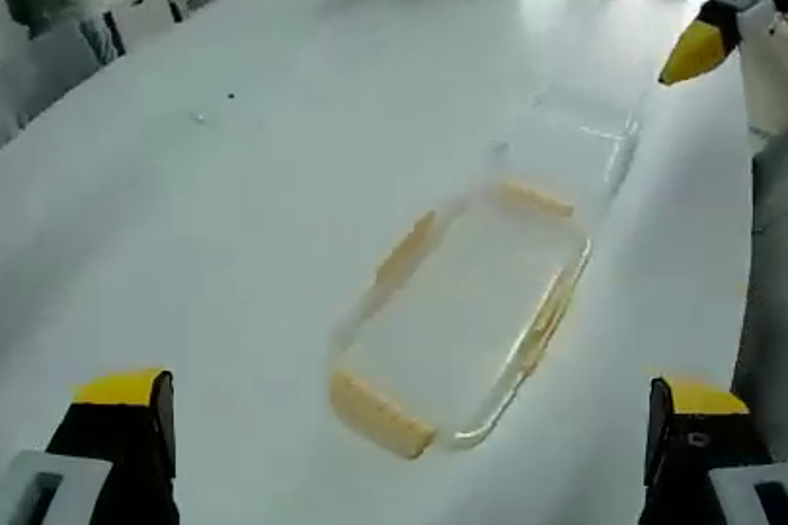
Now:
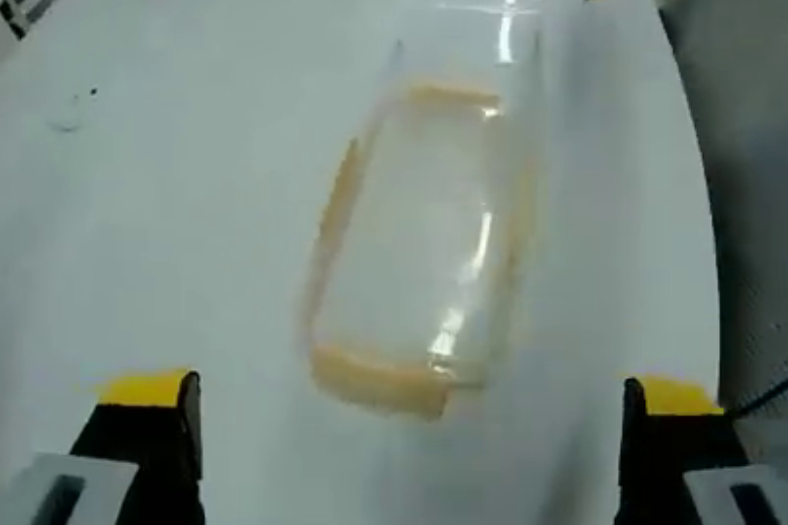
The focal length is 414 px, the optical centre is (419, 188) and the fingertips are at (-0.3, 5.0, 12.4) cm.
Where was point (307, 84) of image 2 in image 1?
[415, 153]
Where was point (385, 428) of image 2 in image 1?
[379, 463]
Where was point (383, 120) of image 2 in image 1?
[468, 204]
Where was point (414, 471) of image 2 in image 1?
[395, 508]
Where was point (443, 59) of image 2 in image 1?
[538, 166]
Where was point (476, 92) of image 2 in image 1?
[553, 200]
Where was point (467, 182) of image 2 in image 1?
[521, 273]
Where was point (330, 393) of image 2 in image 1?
[341, 420]
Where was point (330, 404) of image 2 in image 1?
[340, 430]
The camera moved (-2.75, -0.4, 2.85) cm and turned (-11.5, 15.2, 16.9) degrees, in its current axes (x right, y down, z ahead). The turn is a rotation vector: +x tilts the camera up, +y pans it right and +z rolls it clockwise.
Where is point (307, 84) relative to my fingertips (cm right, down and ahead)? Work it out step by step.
Same point in image 1: (415, 153)
Lens distortion: too large to triangulate
Estimated depth ~ 31.0 cm
Right of the camera ~ -8.8 cm
Down from the camera ~ -8.1 cm
From the fingertips = (right, down, depth) - fingertips = (-8.8, -8.1, 31.0) - (-0.3, 5.0, 12.4) = (-8.5, -13.1, 18.6) cm
Between the fingers? no
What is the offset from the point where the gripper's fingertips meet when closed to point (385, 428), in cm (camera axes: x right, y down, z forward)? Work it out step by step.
Same point in image 1: (379, 463)
Lens distortion: too large to triangulate
Estimated depth ~ 17.5 cm
Right of the camera ~ -1.7 cm
Down from the camera ~ 11.6 cm
From the fingertips = (right, down, depth) - fingertips = (-1.7, 11.6, 17.5) - (-0.3, 5.0, 12.4) = (-1.4, 6.6, 5.1) cm
Between the fingers? no
